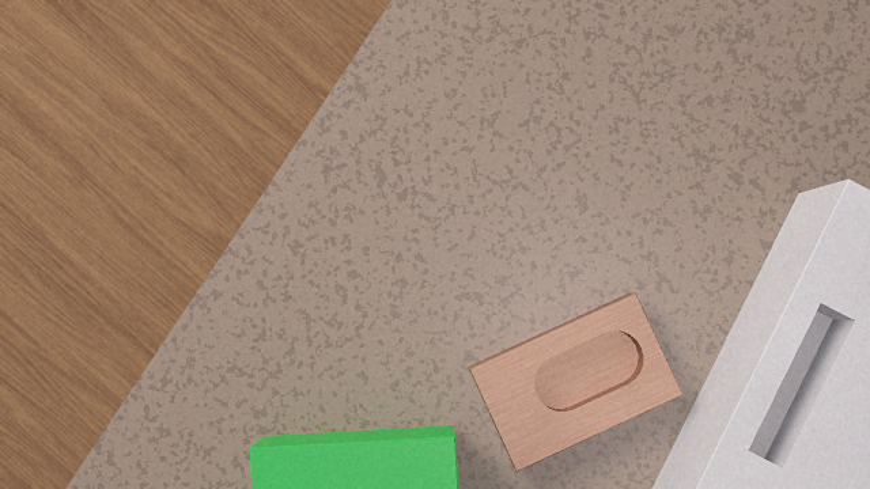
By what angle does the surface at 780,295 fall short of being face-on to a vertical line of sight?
90°
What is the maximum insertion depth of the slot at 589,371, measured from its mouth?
13 mm
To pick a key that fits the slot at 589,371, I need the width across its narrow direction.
26 mm
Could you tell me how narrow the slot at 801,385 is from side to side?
16 mm
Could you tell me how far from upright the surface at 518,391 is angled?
90°
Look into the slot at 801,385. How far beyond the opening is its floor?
24 mm
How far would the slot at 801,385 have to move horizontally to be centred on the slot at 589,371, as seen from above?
82 mm
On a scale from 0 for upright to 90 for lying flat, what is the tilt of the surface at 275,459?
90°
